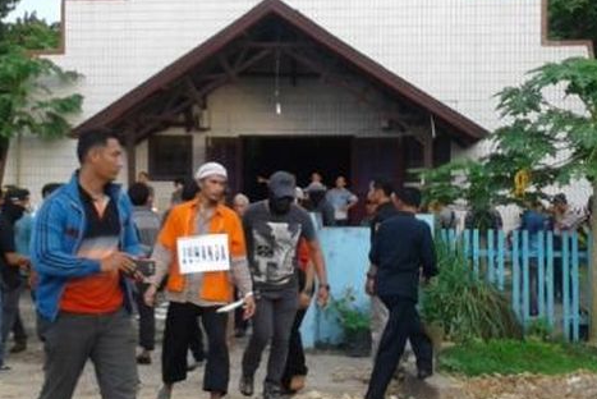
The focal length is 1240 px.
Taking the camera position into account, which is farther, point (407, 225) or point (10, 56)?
point (10, 56)

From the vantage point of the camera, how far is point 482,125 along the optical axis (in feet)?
66.4

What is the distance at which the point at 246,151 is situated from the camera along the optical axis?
2152 centimetres

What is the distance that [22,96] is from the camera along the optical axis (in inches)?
791

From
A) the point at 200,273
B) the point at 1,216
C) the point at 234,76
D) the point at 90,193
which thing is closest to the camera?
the point at 90,193

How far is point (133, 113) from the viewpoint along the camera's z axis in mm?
19543

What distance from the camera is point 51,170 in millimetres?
20626

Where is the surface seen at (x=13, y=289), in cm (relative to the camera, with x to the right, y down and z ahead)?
(-273, 86, 1174)

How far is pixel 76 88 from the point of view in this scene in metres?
20.6

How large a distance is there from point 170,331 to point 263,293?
0.91 meters

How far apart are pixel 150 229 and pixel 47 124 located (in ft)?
26.8

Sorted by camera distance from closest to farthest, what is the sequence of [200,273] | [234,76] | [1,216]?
[200,273]
[1,216]
[234,76]

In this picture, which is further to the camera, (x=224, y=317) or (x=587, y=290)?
(x=587, y=290)

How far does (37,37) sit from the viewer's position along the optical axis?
30.2 m

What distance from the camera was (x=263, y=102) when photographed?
20.9 metres

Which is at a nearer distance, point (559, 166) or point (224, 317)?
point (224, 317)

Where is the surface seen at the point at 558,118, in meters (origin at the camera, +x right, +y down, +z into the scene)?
(2.65, -0.83, 12.72)

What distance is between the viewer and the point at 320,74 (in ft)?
64.8

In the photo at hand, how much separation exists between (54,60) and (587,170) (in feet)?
35.8

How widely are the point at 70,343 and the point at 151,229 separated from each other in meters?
6.40

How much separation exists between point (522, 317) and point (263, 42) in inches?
310

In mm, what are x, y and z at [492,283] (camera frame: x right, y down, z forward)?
(2065, 891, 13188)

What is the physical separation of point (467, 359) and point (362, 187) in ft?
31.1
